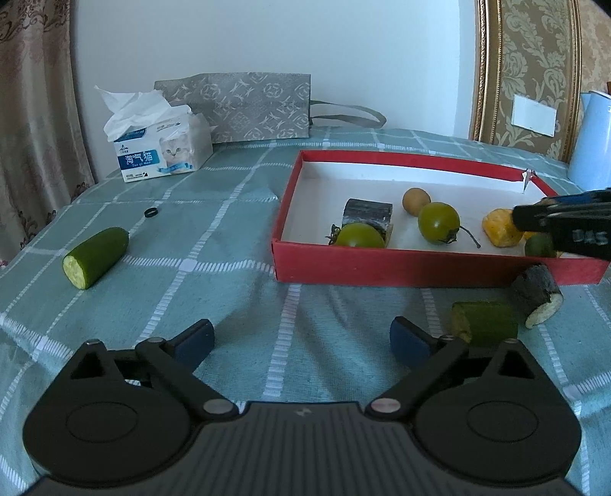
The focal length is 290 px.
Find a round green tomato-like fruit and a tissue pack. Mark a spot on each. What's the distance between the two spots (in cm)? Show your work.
Round green tomato-like fruit: pixel (359, 235), depth ≈ 18.0 cm
Tissue pack: pixel (176, 145), depth ≈ 35.3 cm
Gap in the image plane ≈ 25.5 cm
Depth gap = 35.3 - 18.0 = 17.3 cm
Straight-line distance = √(gap in the image plane² + depth gap²) = √(25.5² + 17.3²) = 30.8 cm
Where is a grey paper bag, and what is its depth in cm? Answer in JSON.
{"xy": [247, 105], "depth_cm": 44.6}
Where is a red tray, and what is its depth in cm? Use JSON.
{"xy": [325, 178], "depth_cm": 33.0}
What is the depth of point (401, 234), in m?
0.234
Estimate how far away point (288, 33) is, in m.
0.597
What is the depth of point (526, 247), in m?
0.195
